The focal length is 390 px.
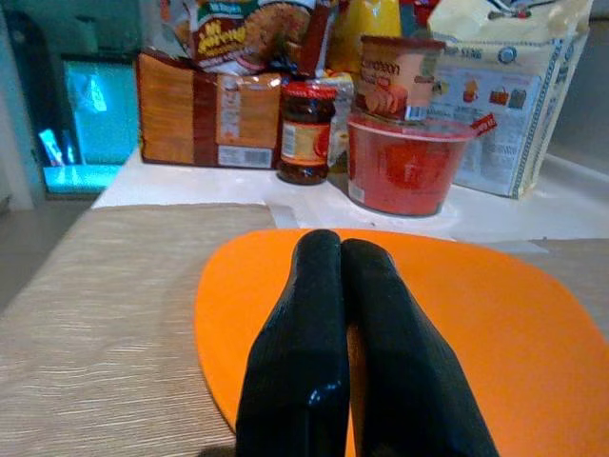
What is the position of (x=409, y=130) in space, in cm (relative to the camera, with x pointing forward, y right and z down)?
(36.0, 9.4, -9.0)

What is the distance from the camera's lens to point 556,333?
22.3 cm

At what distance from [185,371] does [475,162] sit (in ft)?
1.358

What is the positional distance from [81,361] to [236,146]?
1.064 ft

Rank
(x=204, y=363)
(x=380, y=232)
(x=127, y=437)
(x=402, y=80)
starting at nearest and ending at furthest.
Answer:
(x=127, y=437) → (x=204, y=363) → (x=380, y=232) → (x=402, y=80)

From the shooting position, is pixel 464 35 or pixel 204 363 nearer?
pixel 204 363

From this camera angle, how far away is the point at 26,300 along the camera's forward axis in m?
0.226

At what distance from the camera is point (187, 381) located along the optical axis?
18.4 cm

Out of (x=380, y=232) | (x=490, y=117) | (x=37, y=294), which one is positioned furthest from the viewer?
(x=490, y=117)

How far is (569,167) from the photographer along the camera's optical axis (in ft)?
1.648

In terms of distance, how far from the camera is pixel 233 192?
0.415 meters

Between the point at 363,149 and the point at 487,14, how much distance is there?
24.0 centimetres

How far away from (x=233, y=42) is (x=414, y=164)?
245mm

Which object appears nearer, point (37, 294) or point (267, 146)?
point (37, 294)

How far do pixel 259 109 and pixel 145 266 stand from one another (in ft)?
0.823

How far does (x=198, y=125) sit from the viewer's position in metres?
0.450

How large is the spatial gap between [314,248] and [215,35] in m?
0.401

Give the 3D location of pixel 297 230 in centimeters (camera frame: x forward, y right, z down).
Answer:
(30.0, -0.9, 0.3)

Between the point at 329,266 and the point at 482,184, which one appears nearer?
the point at 329,266

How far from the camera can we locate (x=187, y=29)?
42.4 centimetres

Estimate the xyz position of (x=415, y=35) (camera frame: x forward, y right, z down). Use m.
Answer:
(0.482, 0.134, -0.240)

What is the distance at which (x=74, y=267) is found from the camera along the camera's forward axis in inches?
10.21

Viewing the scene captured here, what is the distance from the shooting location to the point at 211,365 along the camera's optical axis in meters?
0.183
